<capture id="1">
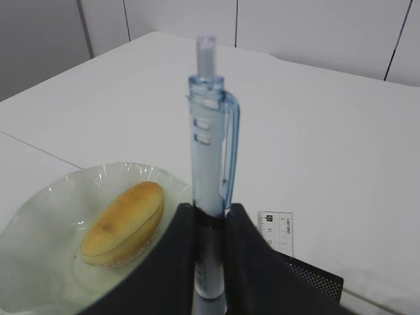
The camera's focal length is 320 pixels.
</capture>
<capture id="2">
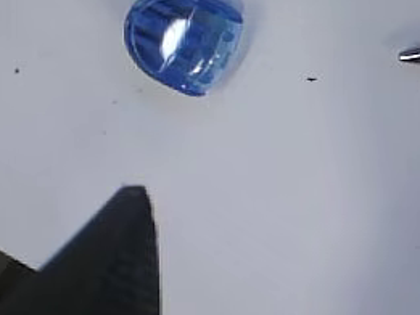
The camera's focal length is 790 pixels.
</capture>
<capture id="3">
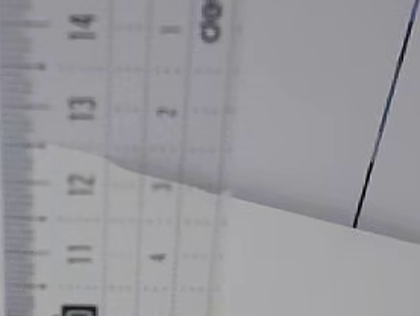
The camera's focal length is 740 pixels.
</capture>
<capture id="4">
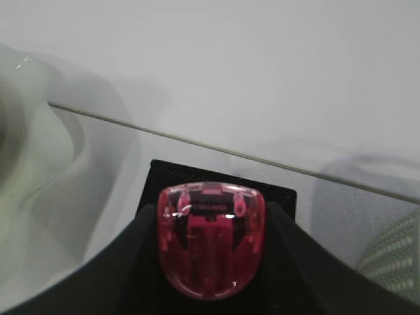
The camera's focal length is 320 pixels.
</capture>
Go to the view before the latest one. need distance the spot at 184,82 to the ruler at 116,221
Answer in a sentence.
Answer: It comes to 0.021 meters.
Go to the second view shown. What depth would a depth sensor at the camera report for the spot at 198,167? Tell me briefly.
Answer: 0.323 meters.
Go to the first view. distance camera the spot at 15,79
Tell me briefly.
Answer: 1.053 meters or so.
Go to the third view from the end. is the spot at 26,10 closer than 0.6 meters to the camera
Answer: yes
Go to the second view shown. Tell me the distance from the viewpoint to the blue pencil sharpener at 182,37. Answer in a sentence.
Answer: The camera is 0.291 meters from the blue pencil sharpener at 182,37.
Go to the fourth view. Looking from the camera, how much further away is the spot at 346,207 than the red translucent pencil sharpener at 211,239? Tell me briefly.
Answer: 0.167 meters, approximately.
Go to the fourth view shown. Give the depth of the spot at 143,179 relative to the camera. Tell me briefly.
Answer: Looks like 0.264 meters.
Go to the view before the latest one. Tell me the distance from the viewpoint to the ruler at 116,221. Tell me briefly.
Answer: Roughly 0.101 meters.
